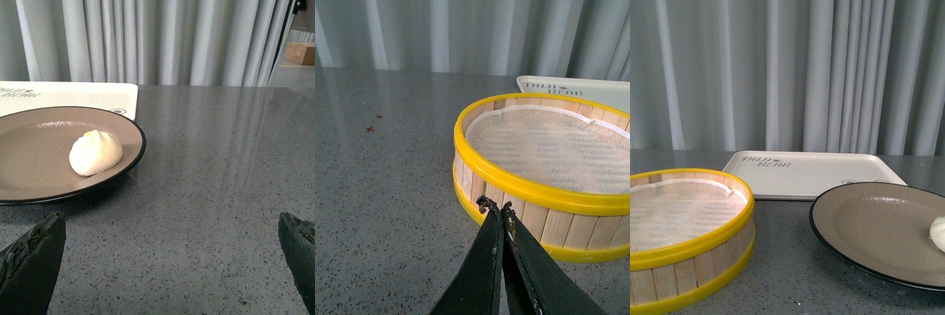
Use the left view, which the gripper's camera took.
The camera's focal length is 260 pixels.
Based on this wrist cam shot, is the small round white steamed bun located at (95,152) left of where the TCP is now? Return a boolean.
true

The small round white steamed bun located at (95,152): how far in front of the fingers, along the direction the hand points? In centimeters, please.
15.1

